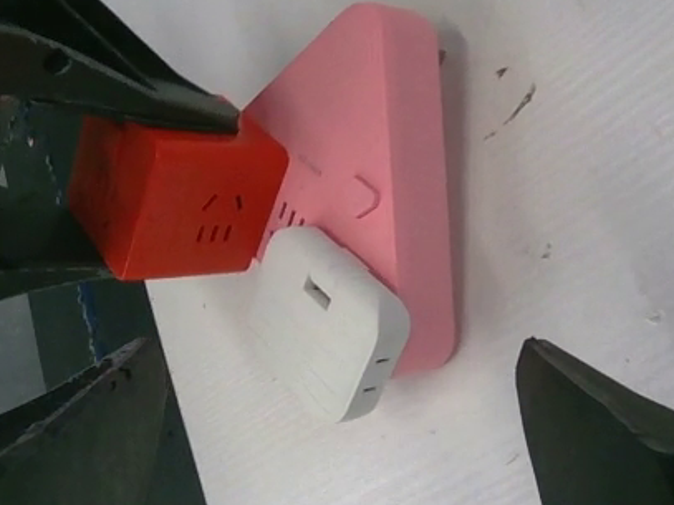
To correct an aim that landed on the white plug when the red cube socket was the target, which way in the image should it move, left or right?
Left.
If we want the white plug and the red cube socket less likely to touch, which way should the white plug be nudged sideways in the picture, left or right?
Right.
